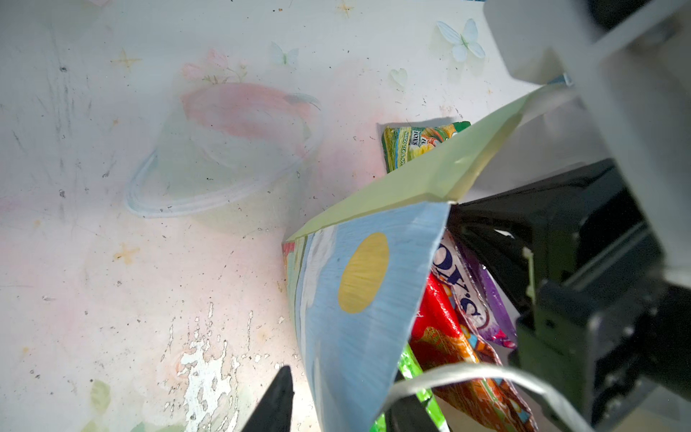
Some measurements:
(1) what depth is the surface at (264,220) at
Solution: Roughly 31.3 centimeters.
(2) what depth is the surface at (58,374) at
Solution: Roughly 23.6 centimeters.
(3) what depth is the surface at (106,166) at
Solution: Roughly 26.9 centimeters.
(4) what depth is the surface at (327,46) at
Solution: Roughly 37.5 centimeters.
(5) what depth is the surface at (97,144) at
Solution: Roughly 26.9 centimeters.
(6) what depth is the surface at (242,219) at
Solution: Roughly 30.4 centimeters.
